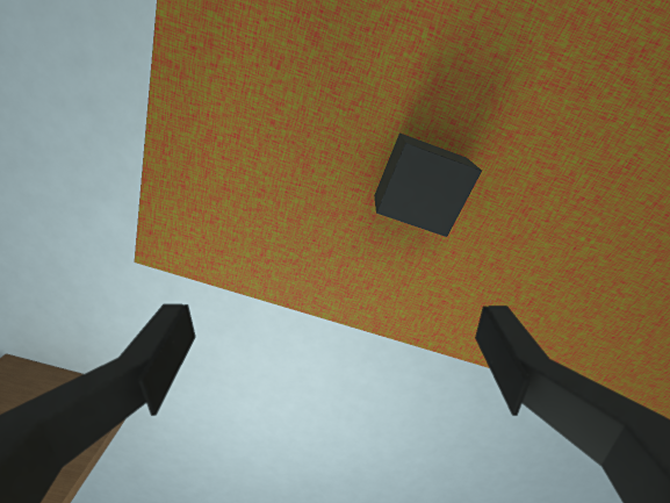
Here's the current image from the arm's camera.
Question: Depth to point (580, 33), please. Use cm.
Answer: It's about 37.0 cm away.

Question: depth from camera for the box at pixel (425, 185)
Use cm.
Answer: I'd estimate 39.3 cm.

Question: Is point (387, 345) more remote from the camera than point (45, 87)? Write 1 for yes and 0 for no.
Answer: 1

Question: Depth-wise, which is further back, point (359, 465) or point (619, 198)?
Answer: Point (359, 465), it's more distant.

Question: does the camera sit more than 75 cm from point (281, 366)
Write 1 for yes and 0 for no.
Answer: 1

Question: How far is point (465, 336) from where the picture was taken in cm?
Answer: About 56.9 cm from the camera.

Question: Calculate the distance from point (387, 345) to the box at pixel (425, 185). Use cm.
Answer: Close to 135.0 cm.

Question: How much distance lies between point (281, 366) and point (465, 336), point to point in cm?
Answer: My estimate is 132.5 cm.

